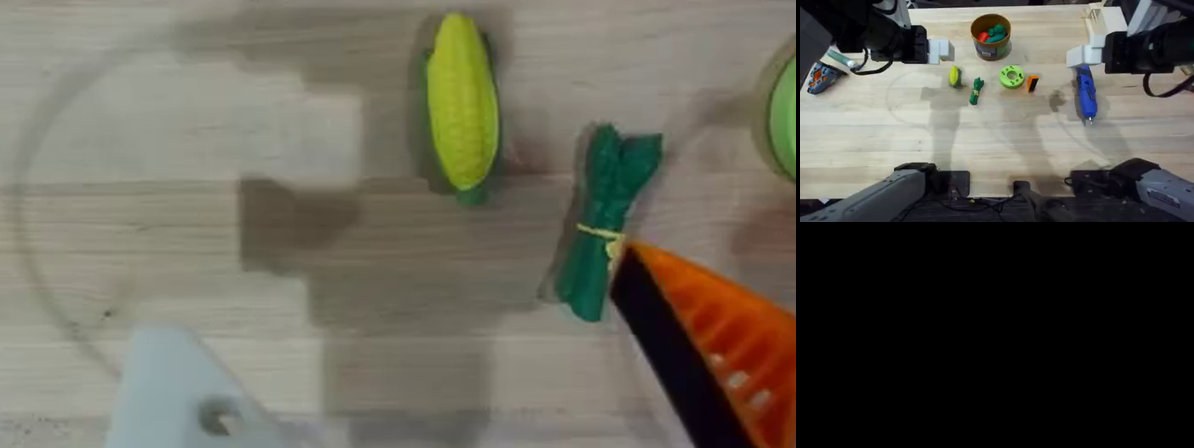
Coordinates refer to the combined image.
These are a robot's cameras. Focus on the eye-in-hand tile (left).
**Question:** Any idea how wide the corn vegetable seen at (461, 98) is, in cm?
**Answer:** 3.6 cm

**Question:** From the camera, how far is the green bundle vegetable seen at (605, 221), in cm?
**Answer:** 35.3 cm

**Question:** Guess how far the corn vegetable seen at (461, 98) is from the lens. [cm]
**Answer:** 33.0 cm

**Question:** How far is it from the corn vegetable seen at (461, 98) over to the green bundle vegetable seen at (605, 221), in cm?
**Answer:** 10.5 cm

